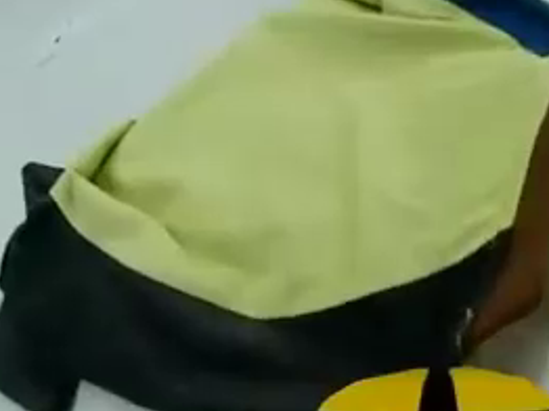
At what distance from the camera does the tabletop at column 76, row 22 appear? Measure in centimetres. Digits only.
44.1
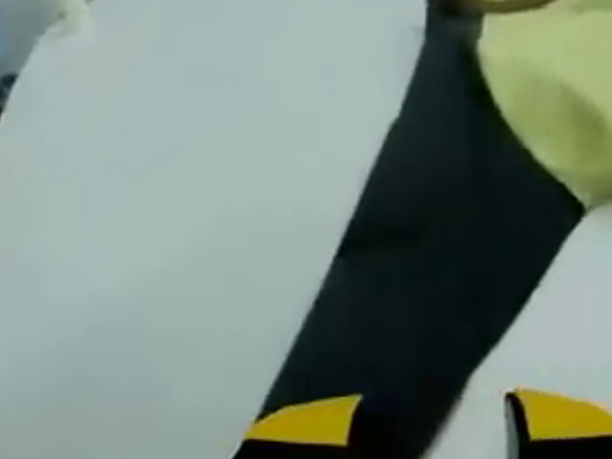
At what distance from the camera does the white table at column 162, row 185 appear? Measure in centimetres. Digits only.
27.6
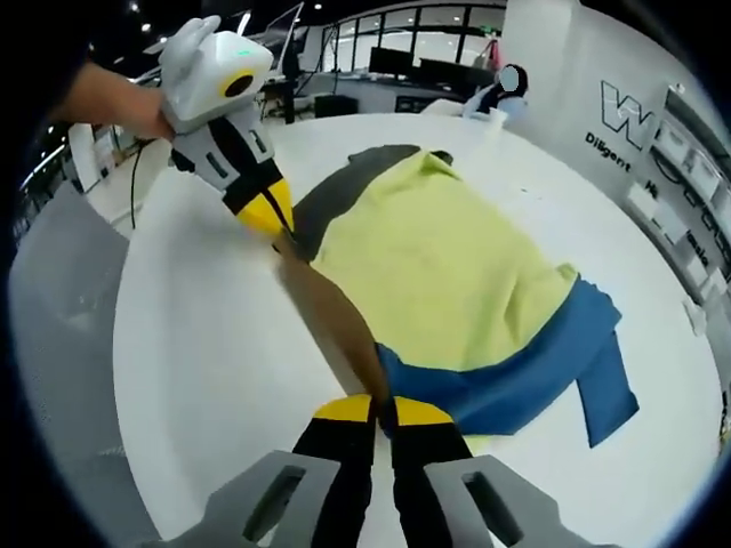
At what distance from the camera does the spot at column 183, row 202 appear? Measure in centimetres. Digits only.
24.4
